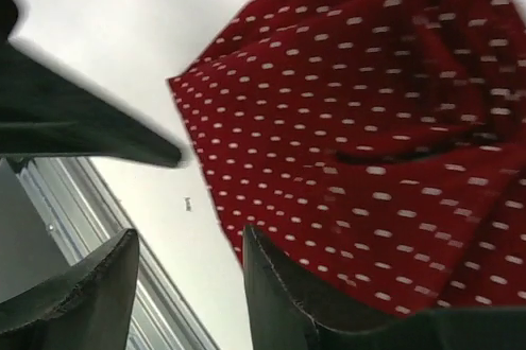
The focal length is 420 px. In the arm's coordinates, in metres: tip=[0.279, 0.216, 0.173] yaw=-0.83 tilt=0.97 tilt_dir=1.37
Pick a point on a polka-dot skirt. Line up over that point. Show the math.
Polka-dot skirt: pixel (362, 111)
Where the gripper would land: (348, 185)
Gap right in the image ≈ 0.016 m
Gap up in the image ≈ 0.044 m
Image right, in the arm's axes = (cos(yaw), sin(yaw)) = (cos(-0.83), sin(-0.83)) = (0.675, -0.738)
Image up, in the arm's axes = (-sin(yaw), cos(yaw)) = (0.738, 0.675)
Move = gap right * image right + gap up * image up = 0.016 * (0.675, -0.738) + 0.044 * (0.738, 0.675) = (0.043, 0.018) m
Goal = tip + move = (0.279, 0.216) + (0.043, 0.018) = (0.322, 0.234) m
Distance to move = sqrt(0.043^2 + 0.018^2) = 0.047 m
Lined up to begin with (within 0.02 m)? 0.047 >= 0.02, so no
